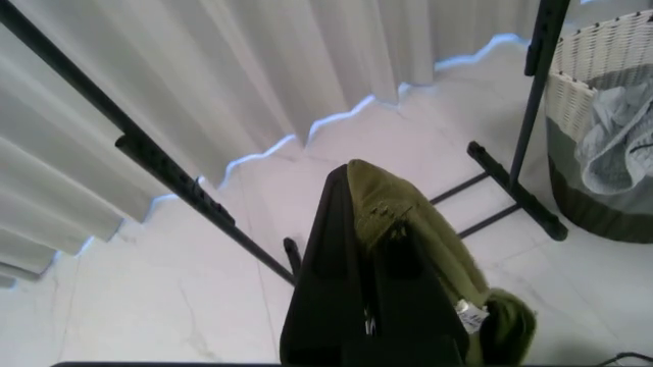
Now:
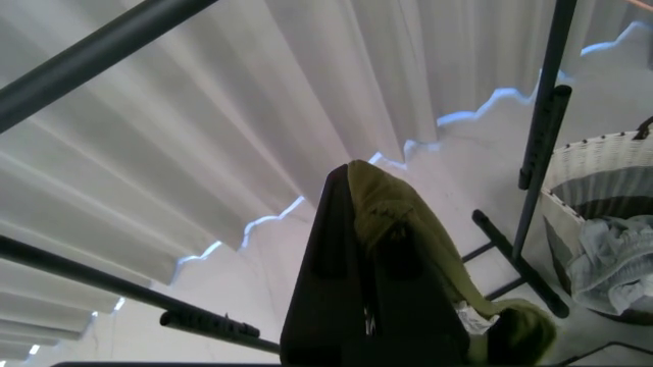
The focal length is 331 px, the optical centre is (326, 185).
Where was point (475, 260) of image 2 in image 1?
[468, 190]
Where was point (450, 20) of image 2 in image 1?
out of view
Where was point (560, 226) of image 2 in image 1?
[568, 117]
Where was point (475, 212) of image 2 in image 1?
[471, 144]
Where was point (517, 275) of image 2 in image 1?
[513, 202]
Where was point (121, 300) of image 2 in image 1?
[91, 239]
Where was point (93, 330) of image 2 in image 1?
[54, 273]
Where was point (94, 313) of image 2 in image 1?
[58, 252]
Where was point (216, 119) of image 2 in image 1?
[203, 21]
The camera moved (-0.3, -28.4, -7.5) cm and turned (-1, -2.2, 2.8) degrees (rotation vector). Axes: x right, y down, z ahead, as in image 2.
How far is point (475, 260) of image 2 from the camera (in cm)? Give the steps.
Same point in image 1: (468, 190)
Lens distortion: small
Corrected for the turn = (468, 190) rotated by (1, 2.2, -2.8) degrees = (483, 177)
Disparity in y = 177 - 260 = -83 px
Pixels from centre = 177 - 185 = -8 px
Depth = (focal length * move down - pixels from centre * move ahead) / disparity = (331 * (-28.4) - (-8) * (-7.5)) / (-83) = (-9400.4 - 60) / (-83) = -9460.4 / (-83) = 114.0 cm
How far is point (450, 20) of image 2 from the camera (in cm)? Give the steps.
Same point in image 1: out of view, so can't triangulate
Depth by eye ~ 106.2 cm
